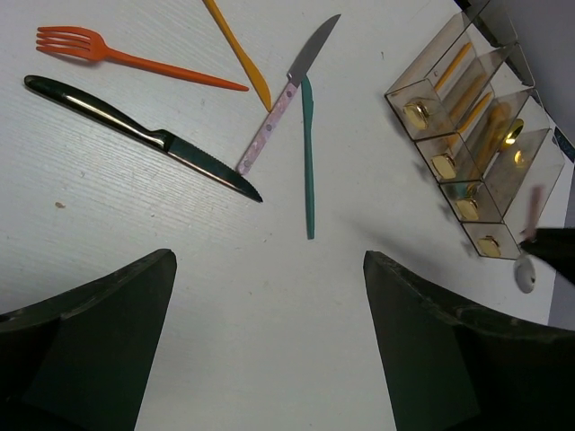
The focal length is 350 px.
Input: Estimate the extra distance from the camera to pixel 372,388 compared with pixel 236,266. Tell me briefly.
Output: The difference in camera distance, pixel 372,388 minus pixel 236,266, is 9.6 centimetres.
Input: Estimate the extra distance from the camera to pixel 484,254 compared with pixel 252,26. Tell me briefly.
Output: The difference in camera distance, pixel 484,254 minus pixel 252,26, is 19.7 centimetres.
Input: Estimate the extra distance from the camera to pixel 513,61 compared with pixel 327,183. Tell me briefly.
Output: The difference in camera distance, pixel 513,61 minus pixel 327,183, is 22.7 centimetres.
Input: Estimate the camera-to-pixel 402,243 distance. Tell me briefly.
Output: In this image, the depth of pixel 402,243 is roughly 47.6 centimetres.
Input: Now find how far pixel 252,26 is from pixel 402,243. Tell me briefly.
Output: As the crow flies, pixel 402,243 to pixel 252,26 is 32.4 centimetres.
